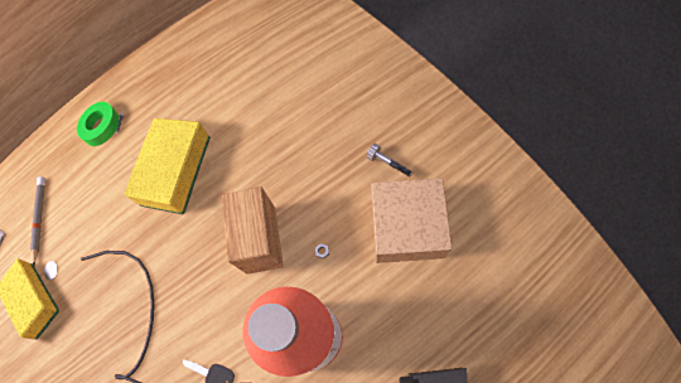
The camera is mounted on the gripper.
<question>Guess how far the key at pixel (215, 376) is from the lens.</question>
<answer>36.2 cm</answer>
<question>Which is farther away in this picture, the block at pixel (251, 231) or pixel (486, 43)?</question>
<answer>pixel (486, 43)</answer>
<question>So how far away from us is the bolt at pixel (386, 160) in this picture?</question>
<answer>42.7 cm</answer>
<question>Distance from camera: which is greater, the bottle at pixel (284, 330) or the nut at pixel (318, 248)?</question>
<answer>the nut</answer>
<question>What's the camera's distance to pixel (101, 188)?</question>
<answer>45.9 cm</answer>
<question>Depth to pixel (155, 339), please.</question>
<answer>38.2 cm</answer>
